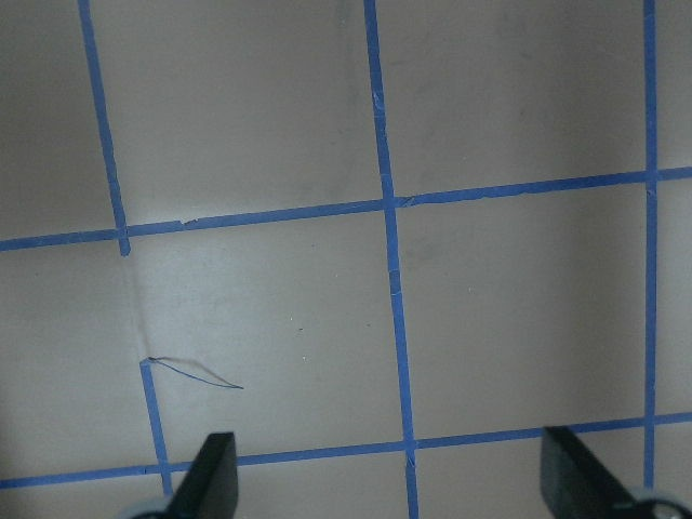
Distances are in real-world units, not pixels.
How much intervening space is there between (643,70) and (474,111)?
0.496ft

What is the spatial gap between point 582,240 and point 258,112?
31.5 cm

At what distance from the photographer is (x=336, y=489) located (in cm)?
50.8

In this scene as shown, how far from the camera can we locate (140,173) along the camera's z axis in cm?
45.2

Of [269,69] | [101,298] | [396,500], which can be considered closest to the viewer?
[269,69]

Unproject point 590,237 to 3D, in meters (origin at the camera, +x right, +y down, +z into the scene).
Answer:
(0.223, -0.020, 0.463)

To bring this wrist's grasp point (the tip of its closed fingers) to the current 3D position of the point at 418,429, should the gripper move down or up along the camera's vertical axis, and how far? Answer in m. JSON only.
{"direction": "down", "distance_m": 0.110}

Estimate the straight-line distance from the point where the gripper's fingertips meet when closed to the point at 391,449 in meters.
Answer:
0.366

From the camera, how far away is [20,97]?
1.443 feet

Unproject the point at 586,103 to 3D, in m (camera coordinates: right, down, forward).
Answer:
(0.209, -0.137, 0.441)

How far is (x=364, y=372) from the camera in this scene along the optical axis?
0.486 meters

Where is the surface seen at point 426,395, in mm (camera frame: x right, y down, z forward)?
(76, 132, 490)

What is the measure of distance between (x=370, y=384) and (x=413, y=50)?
1.012 feet

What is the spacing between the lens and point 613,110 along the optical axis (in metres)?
0.442

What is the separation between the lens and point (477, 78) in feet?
1.435

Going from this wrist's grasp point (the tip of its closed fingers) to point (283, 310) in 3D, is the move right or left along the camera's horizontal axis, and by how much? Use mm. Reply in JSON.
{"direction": "left", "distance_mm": 73}

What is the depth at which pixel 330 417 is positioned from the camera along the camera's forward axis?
1.621 feet

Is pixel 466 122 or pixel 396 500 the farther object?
pixel 396 500

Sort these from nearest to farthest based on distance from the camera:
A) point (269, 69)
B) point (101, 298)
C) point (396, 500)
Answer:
point (269, 69) < point (101, 298) < point (396, 500)

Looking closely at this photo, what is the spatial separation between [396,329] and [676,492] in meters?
0.339

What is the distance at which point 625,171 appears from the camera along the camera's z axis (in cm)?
45.2

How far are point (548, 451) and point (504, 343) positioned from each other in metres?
0.355

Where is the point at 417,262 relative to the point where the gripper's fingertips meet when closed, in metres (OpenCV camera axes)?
(0.053, -0.055, 0.306)

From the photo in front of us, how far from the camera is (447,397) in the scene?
490mm

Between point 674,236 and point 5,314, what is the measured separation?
630 mm

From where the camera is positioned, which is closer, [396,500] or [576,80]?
[576,80]

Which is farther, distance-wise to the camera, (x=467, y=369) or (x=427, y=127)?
(x=467, y=369)
